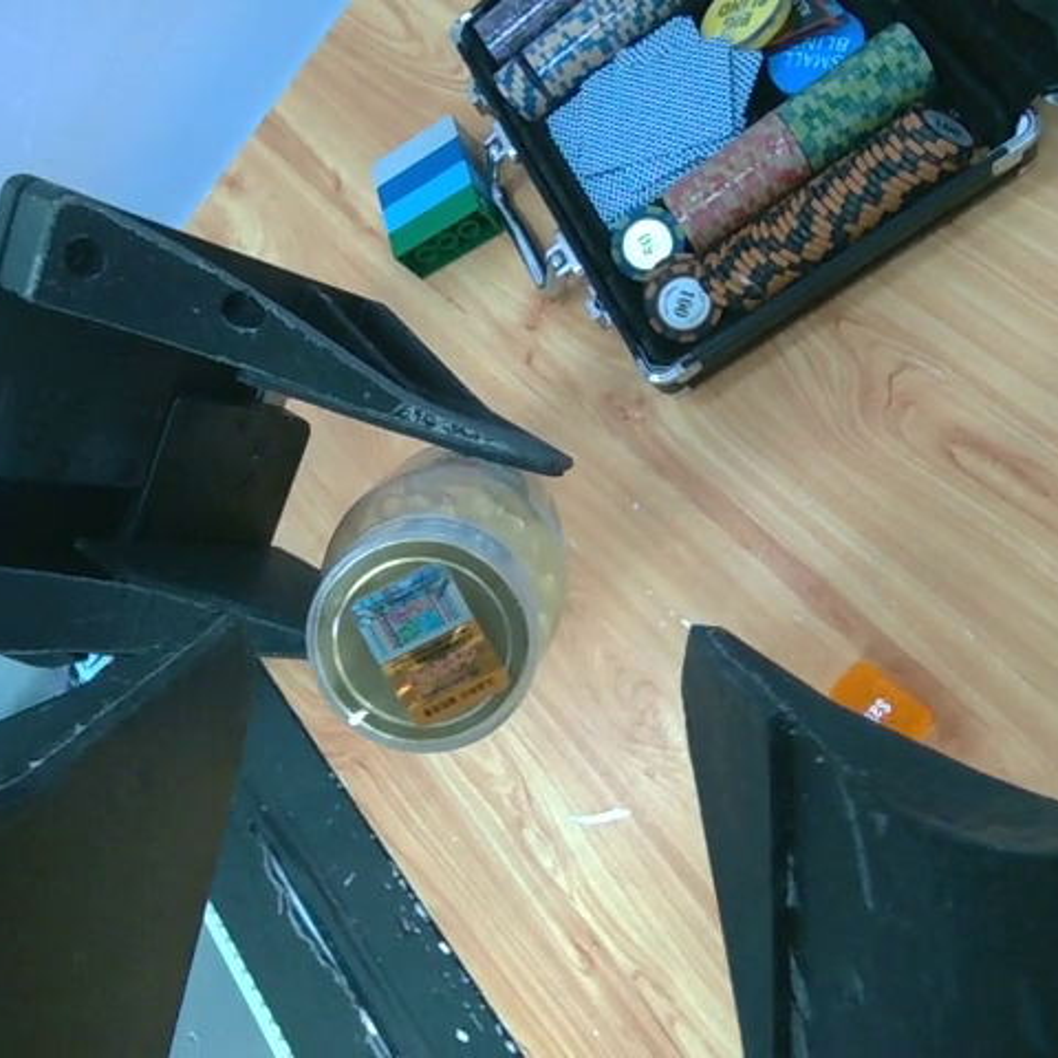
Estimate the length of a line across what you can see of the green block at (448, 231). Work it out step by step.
Physical span ≈ 6.6 cm
Opposite edges: (400, 260), (491, 206)
Span in the image = √((491 - 400)² + (260 - 206)²) = 106 px
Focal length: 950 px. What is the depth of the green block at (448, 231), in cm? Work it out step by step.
Distance from the camera = focal length · physical span / span in the image = 950 · 6.6 / 106 = 59.2 cm
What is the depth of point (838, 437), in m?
0.462
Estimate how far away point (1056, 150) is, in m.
0.442
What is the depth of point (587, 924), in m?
0.469
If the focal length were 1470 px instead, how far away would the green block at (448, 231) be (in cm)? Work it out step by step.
Distance from the camera = focal length · physical span / span in the image = 1470 · 6.6 / 106 = 91.5 cm
